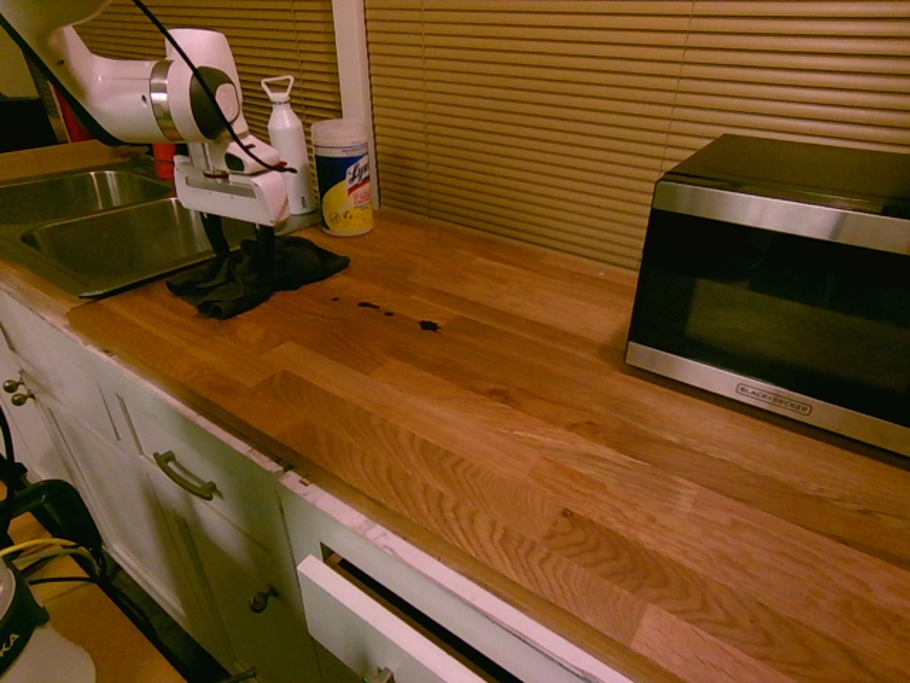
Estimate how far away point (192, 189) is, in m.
0.860
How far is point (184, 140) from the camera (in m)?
0.699
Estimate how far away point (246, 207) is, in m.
0.823
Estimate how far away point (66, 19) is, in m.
0.501
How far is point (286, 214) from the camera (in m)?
0.829
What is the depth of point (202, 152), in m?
0.778
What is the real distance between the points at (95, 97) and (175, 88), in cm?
9.1
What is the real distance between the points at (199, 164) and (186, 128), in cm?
11.6
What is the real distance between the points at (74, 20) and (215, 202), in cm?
35.5
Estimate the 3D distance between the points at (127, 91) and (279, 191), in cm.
21.5
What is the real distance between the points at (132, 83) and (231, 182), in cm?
18.2
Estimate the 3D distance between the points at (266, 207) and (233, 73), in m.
0.179
